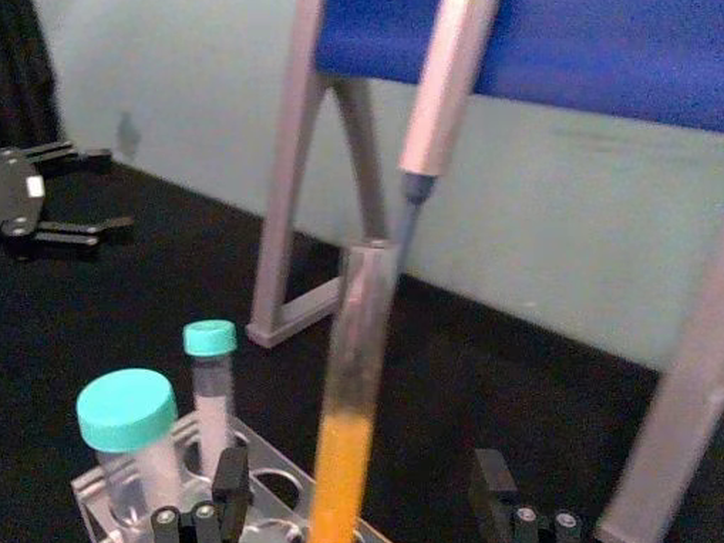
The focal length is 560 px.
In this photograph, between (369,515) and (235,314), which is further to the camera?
(235,314)

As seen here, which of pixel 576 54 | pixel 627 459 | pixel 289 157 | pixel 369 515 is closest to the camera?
pixel 576 54

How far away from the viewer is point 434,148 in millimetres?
303

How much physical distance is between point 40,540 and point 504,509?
258 mm

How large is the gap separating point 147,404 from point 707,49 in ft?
0.877

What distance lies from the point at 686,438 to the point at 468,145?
0.919 feet

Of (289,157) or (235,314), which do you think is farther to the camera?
(235,314)

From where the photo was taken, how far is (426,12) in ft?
1.065

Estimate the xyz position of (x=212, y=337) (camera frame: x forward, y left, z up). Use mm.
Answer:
(236, 64, -28)

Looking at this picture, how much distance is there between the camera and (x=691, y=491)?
0.326 meters

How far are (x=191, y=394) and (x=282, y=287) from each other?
10.4cm

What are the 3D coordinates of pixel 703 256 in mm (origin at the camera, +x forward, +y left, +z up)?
(386, -230, 10)

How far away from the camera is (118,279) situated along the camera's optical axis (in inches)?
20.64

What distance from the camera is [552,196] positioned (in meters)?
0.437

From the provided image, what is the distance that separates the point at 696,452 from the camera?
0.868 ft

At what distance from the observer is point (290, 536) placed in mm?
219

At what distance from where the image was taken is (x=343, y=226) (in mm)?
596

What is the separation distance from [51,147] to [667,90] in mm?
388

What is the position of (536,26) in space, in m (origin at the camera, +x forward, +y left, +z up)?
(0.286, -0.087, 0.122)

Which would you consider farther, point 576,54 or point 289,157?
point 289,157

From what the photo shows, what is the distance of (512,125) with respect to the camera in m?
0.438

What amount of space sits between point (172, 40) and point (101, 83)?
205 millimetres

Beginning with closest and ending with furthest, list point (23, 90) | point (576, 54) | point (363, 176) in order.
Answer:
point (576, 54) < point (363, 176) < point (23, 90)
